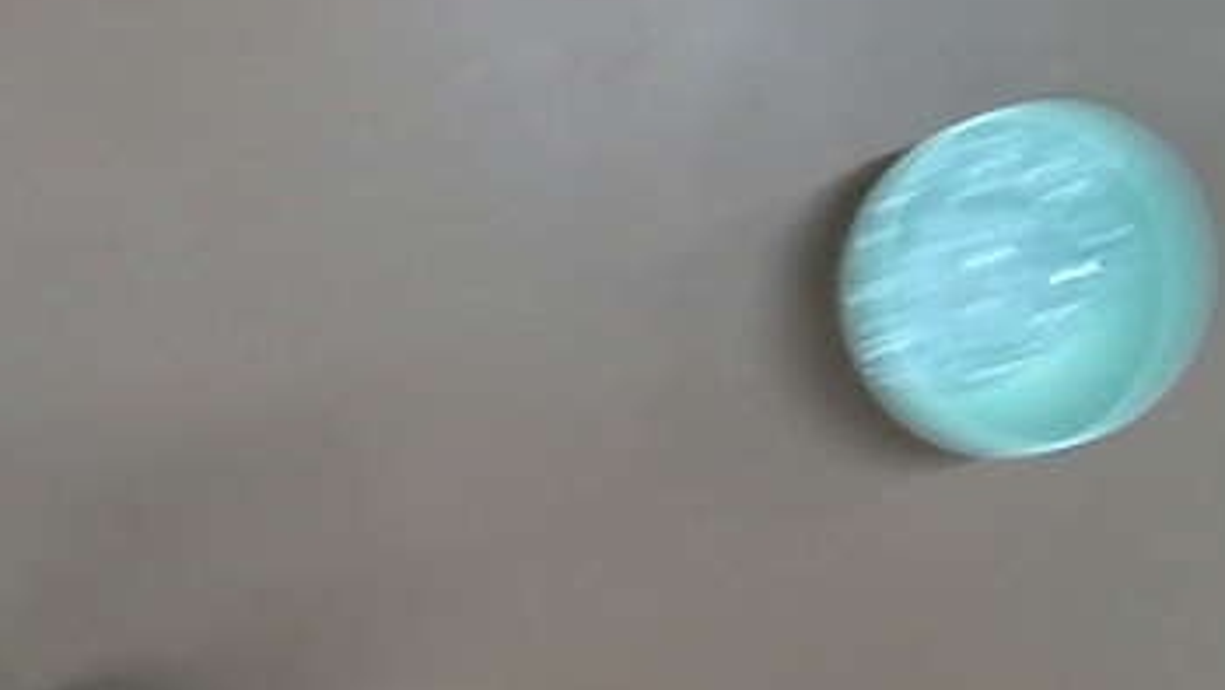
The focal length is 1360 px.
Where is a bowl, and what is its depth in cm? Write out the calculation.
Location: (1030, 285)
Edge pixels: (972, 116), (1081, 442)
Apparent size = √((1081 - 972)² + (442 - 116)²) = 344 px
True size ≈ 13.5 cm
Depth = focal length × true size / apparent size = 1360 × 13.5 / 344 = 53.4 cm
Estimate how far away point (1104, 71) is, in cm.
57.2
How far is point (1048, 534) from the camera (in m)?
0.581
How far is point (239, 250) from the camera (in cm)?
55.5
